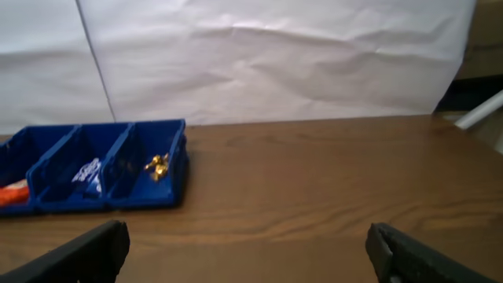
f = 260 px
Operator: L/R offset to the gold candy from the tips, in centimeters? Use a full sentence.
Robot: The sideways correction needed to align the end effector with the gold candy is 17.9 centimetres to the left.
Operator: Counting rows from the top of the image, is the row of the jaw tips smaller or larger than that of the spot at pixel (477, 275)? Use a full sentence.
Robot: The row number is smaller for the jaw tips.
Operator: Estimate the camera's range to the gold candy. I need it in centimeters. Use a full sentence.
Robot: Relative to the camera, the gold candy sits at a depth of 48.3 centimetres.
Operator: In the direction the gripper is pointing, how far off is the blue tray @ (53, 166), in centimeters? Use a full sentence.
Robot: Moving straight along its axis, the tool tip reaches the level of the blue tray after 25.6 centimetres.
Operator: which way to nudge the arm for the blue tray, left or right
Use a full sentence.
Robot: To bring the tool in line with the blue tray, nudge it left.
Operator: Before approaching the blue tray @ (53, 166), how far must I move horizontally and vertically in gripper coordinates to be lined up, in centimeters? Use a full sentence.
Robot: The alignment correction needed for the blue tray @ (53, 166) in the gripper's frame is 31.3 centimetres to the left and 14.6 centimetres down.
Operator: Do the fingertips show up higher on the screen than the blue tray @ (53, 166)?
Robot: No.
